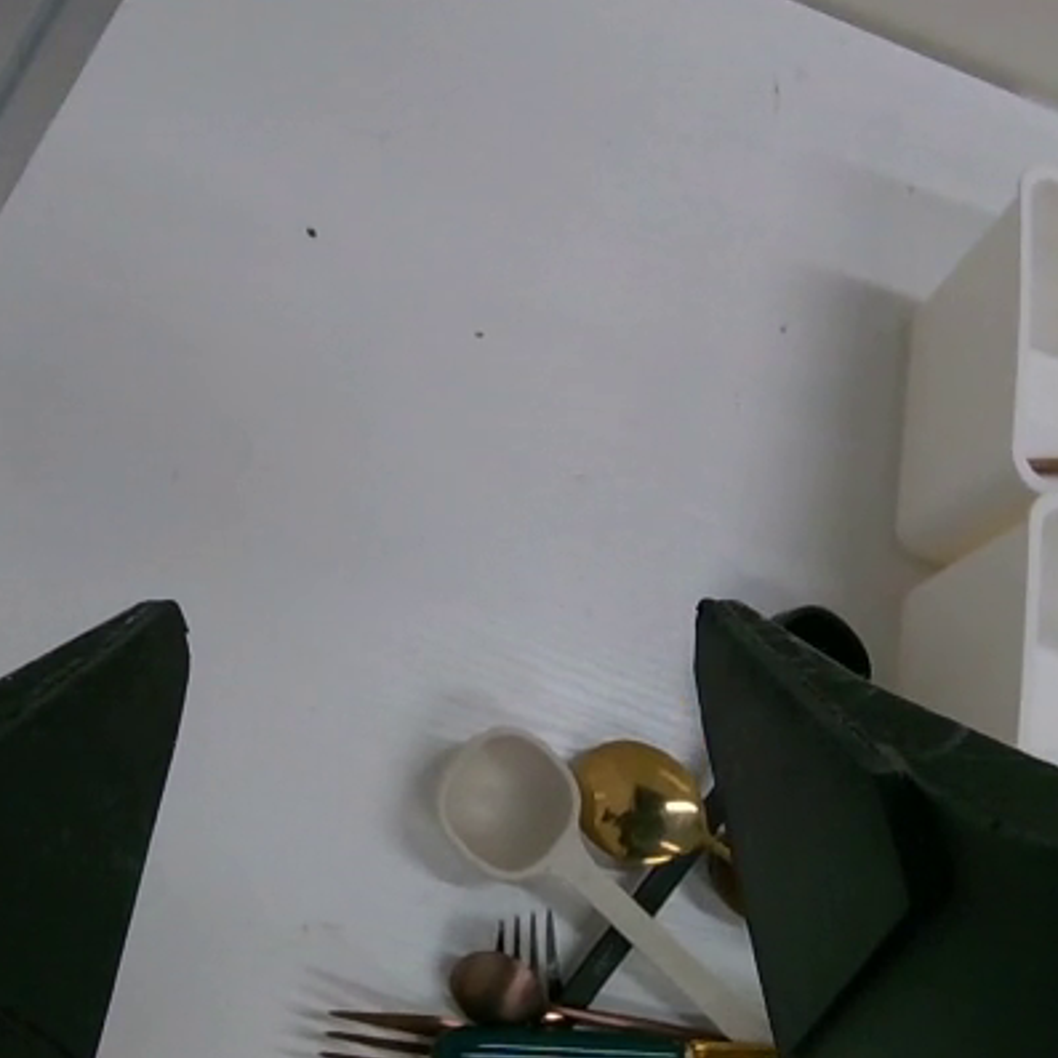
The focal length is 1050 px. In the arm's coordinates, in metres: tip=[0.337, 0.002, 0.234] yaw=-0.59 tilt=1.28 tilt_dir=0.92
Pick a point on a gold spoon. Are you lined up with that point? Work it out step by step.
Gold spoon: pixel (640, 800)
Where the gripper would land if it went straight down: (315, 802)
Offset right in the picture ≈ 0.112 m
Offset up in the picture ≈ 0.002 m
Picture right, in the arm's axes = (cos(yaw), sin(yaw)) = (cos(-0.59), sin(-0.59)) = (0.831, -0.556)
Picture up, in the arm's axes = (-sin(yaw), cos(yaw)) = (0.556, 0.831)
Move = offset right · picture right + offset up · picture up = 0.112 · (0.831, -0.556) + 0.002 · (0.556, 0.831) = (0.094, -0.061) m
New position = tip + move = (0.337, 0.002) + (0.094, -0.061) = (0.431, -0.059) m
Length of the move = √(0.094² + (-0.061)²) = 0.112 m
Lined up (within 0.02 m)? 0.112 ≥ 0.02, so no
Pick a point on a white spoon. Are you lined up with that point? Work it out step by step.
White spoon: pixel (505, 798)
Where the gripper would land if it went straight down: (315, 802)
Offset right in the picture ≈ 0.065 m
Offset up in the picture ≈ 0.002 m
Picture right, in the arm's axes = (cos(yaw), sin(yaw)) = (cos(-0.59), sin(-0.59)) = (0.831, -0.556)
Picture up, in the arm's axes = (-sin(yaw), cos(yaw)) = (0.556, 0.831)
Move = offset right · picture right + offset up · picture up = 0.065 · (0.831, -0.556) + 0.002 · (0.556, 0.831) = (0.055, -0.034) m
New position = tip + move = (0.337, 0.002) + (0.055, -0.034) = (0.392, -0.032) m
Length of the move = √(0.055² + (-0.034)²) = 0.065 m
Lined up (within 0.02 m)? 0.065 ≥ 0.02, so no
